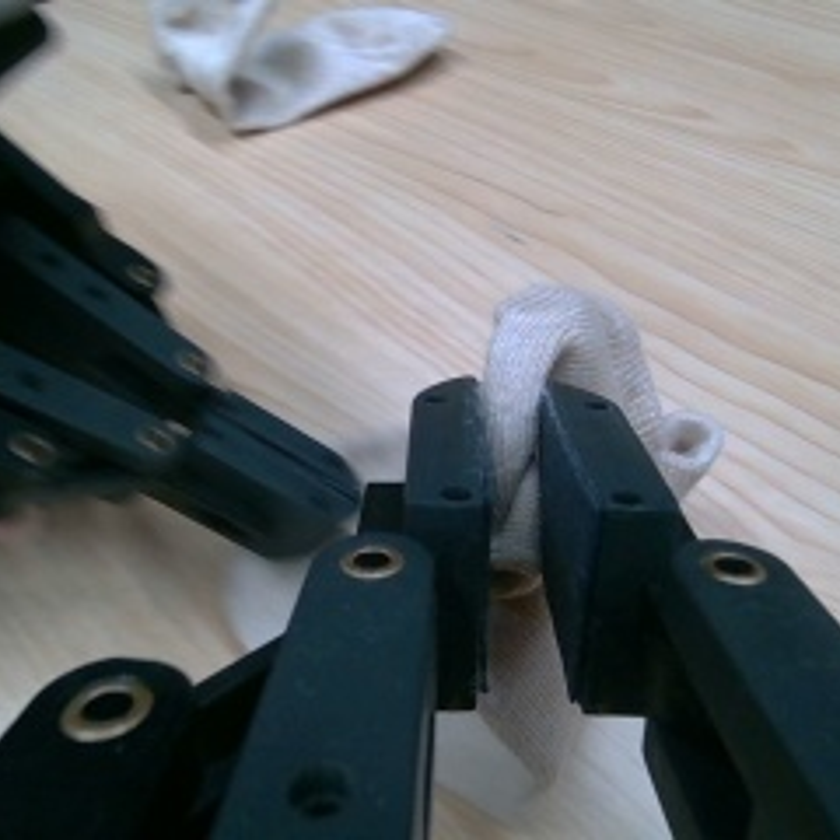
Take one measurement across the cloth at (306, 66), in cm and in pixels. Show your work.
Real span: about 10.6 cm
Edge pixels: (169, 66), (418, 66)
Apparent span = 418 - 169 = 249 px
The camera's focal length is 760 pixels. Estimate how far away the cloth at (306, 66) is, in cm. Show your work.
Distance from the camera = focal length * real span / apparent span = 760 * 10.6 / 249 = 32.4 cm
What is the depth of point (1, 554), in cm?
18.2
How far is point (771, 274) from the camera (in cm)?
24.0
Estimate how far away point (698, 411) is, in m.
0.204
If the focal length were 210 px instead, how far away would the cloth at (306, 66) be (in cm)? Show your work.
Distance from the camera = focal length * real span / apparent span = 210 * 10.6 / 249 = 8.9 cm
